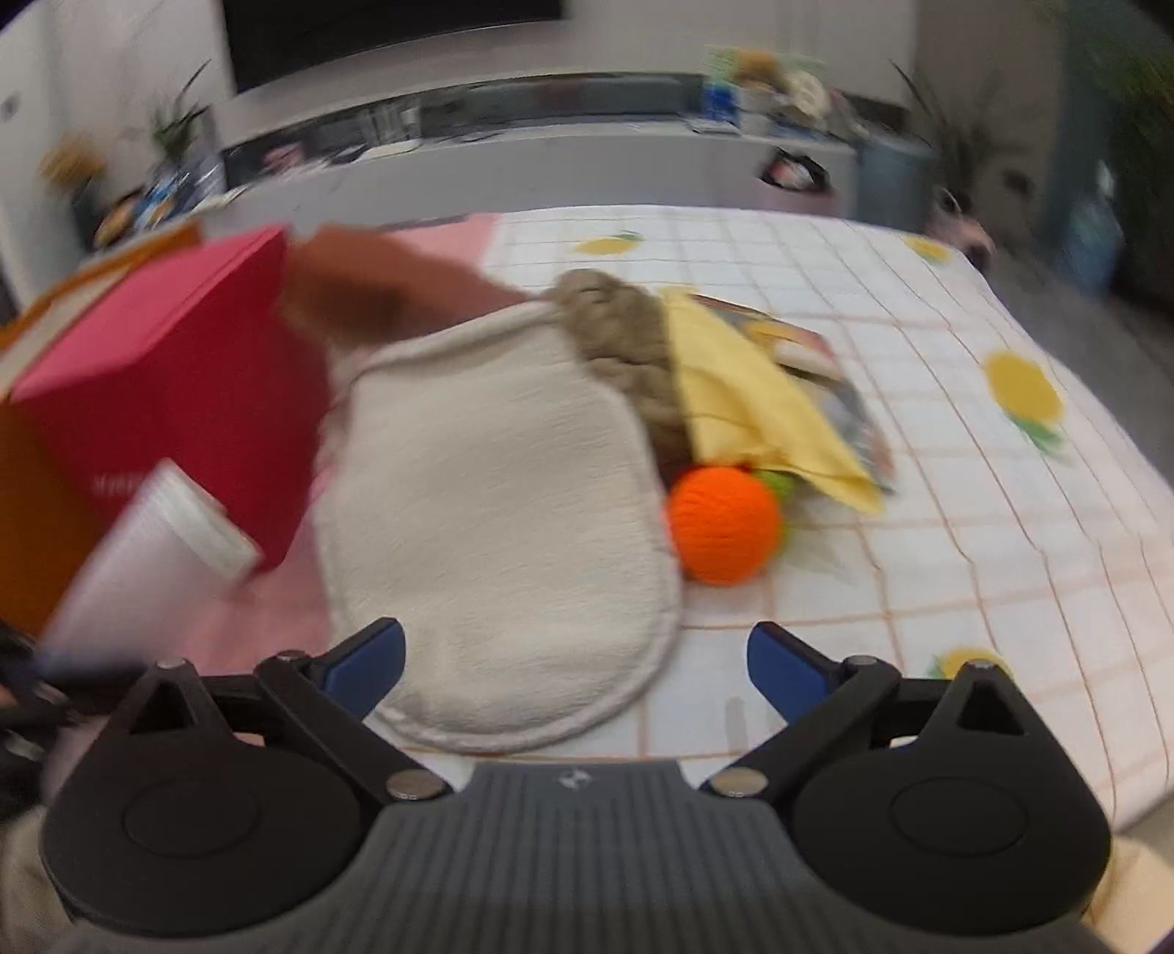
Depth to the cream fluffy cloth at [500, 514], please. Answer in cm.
It's roughly 19.2 cm from the lens.
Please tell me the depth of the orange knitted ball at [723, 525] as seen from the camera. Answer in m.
I'd estimate 0.186 m.
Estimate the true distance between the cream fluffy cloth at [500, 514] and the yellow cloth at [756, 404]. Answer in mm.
108 mm
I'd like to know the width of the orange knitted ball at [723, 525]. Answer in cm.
4.0 cm wide.
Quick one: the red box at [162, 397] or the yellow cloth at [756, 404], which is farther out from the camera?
The yellow cloth is the farther one.
